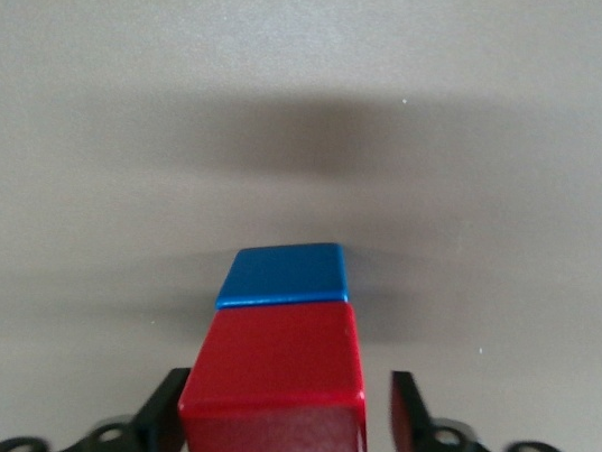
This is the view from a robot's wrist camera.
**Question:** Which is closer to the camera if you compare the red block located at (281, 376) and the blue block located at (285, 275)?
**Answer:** Should be the red block.

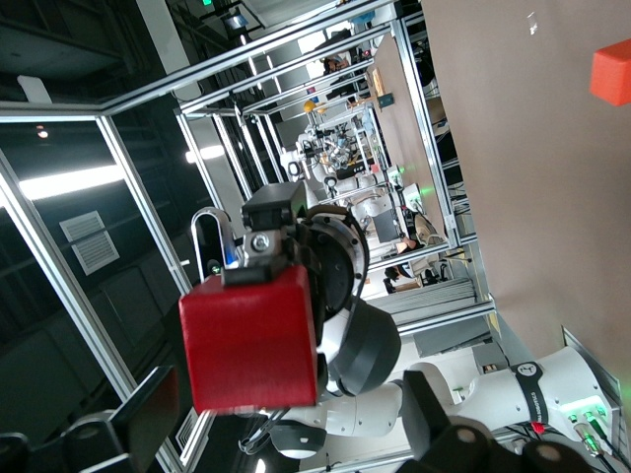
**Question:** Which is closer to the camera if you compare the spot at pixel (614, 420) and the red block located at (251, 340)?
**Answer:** Should be the red block located at (251, 340).

